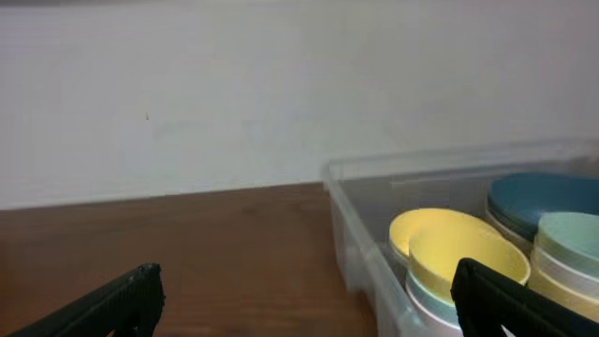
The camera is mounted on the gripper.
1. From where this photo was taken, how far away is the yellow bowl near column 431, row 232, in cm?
~24.2 cm.
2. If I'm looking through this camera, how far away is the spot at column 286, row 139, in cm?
~60.6 cm.
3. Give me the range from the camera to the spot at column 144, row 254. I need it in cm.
~44.8 cm.
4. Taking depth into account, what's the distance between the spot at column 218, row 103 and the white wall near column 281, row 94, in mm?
~119 mm.
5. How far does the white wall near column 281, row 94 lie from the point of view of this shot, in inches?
~22.5 in.
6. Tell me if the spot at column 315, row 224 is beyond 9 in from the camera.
Yes.
